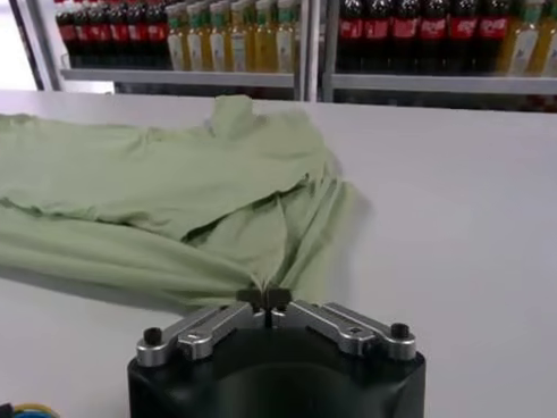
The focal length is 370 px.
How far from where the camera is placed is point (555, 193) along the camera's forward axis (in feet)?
1.24

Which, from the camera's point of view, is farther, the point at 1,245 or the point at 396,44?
the point at 396,44

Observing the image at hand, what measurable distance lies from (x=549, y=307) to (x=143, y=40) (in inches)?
51.14

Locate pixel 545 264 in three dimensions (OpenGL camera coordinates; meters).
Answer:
(0.200, -0.041, -0.291)

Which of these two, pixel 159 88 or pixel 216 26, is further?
pixel 159 88

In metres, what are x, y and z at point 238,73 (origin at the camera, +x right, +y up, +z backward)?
(-0.129, 0.430, -1.172)

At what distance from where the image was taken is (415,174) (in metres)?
0.42

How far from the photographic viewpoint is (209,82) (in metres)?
1.20

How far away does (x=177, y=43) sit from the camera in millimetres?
1178

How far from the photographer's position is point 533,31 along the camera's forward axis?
955 millimetres

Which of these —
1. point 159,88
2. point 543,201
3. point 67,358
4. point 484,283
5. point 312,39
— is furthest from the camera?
point 159,88

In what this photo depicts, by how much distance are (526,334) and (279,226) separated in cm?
18.1

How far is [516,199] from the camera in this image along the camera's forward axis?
369 millimetres

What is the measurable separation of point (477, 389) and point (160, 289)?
20.1 cm

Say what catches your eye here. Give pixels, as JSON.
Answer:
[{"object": "shirt", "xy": [137, 182]}]

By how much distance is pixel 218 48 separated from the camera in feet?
3.80

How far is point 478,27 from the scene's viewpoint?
98.8 cm

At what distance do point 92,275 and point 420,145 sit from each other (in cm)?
40.5
